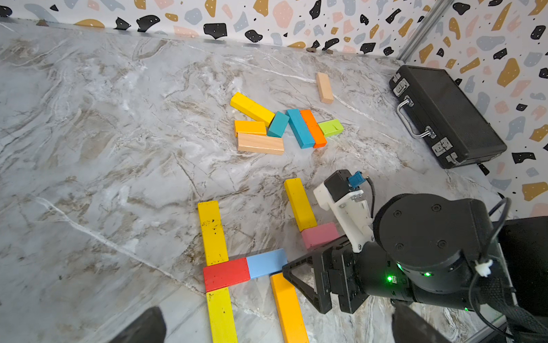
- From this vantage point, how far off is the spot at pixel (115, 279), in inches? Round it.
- around 11in
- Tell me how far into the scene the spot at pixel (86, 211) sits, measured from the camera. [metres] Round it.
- around 0.31m
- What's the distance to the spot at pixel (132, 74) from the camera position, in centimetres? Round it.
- around 45cm
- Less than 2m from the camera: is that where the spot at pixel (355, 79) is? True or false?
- true
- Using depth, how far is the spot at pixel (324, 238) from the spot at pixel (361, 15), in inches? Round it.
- around 25in
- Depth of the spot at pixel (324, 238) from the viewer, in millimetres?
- around 375mm
